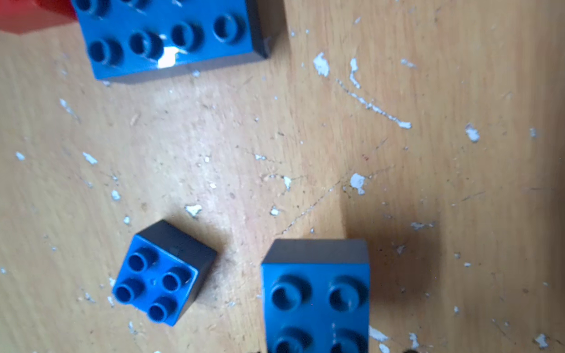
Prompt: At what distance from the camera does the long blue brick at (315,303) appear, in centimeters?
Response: ~8.5 cm.

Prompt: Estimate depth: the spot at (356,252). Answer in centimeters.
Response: ~9.1 cm.

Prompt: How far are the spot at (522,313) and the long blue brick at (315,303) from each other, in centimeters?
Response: ~11.6 cm.

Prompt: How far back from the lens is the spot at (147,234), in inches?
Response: ~5.7 in.

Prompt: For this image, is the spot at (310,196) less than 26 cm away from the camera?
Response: Yep.

